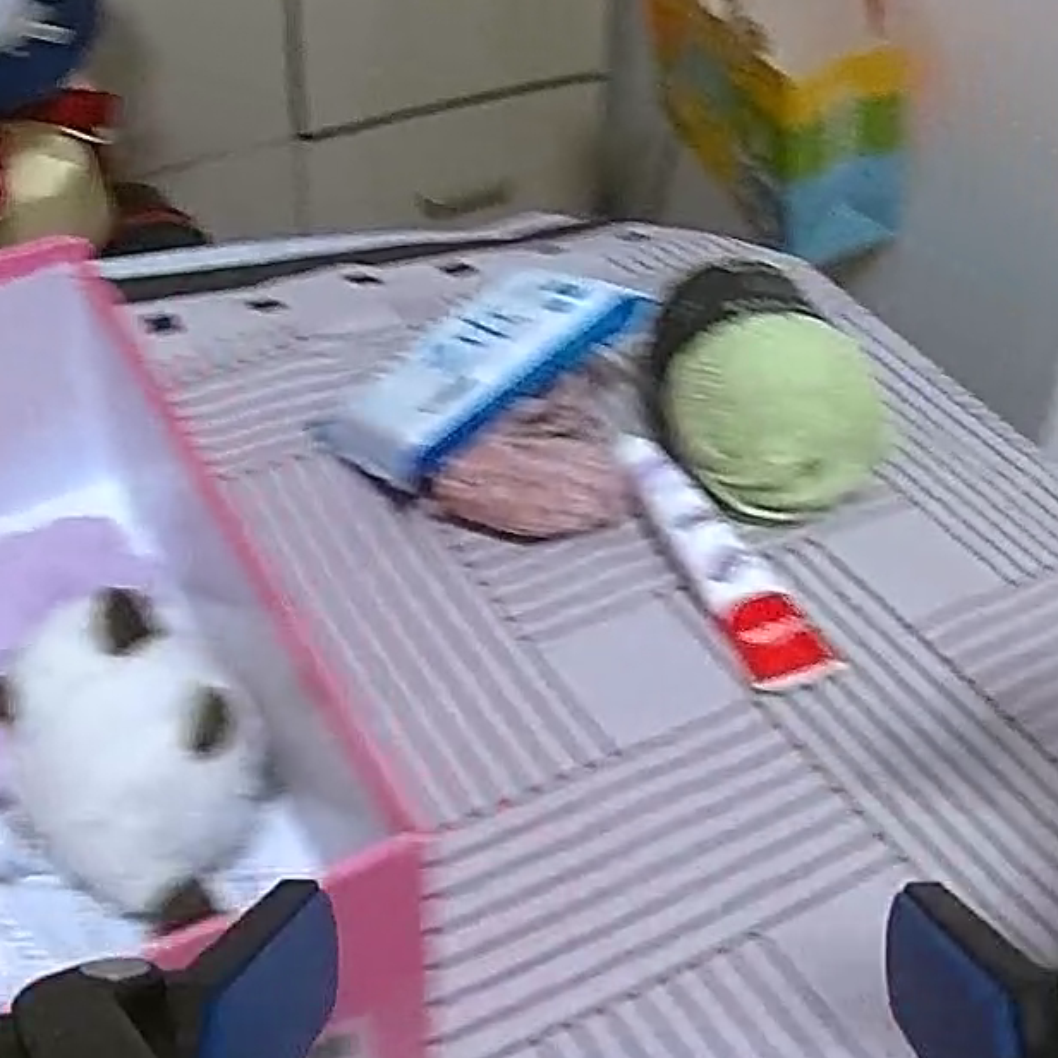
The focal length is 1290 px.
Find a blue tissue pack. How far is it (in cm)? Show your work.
Pixel: (483, 364)
Edges: (349, 464), (597, 280)
Span in the image = sqrt((597 - 349)**2 + (464 - 280)**2) = 309 px
Actual span ~ 12.2 cm
Depth = focal length * actual span / span in the image = 1290 * 12.2 / 309 = 50.9 cm
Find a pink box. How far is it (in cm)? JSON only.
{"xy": [397, 923], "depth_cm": 25.5}
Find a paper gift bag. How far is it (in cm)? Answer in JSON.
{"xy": [784, 98], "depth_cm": 85.1}
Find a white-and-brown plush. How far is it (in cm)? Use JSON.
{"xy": [131, 734], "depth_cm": 31.5}
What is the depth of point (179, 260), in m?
0.65
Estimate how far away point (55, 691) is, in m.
0.31
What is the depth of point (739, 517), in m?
0.50
